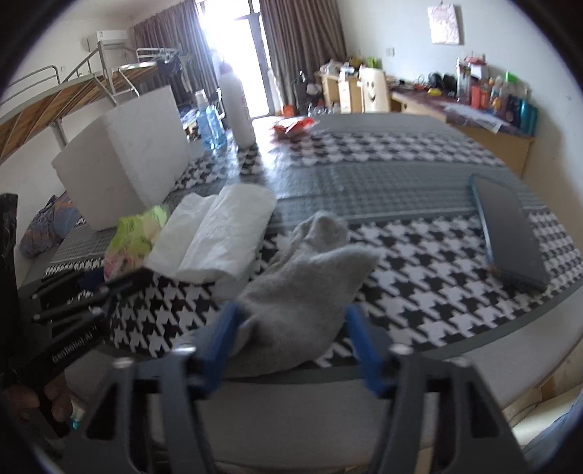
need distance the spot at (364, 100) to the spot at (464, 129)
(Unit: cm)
82.1 centimeters
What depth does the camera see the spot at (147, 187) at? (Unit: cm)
24.5 centimeters
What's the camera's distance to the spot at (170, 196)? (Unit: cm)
29.0 centimeters
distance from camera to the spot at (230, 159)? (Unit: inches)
13.4 inches
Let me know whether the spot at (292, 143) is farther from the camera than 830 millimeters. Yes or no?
No
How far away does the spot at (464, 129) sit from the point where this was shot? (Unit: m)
0.430 meters
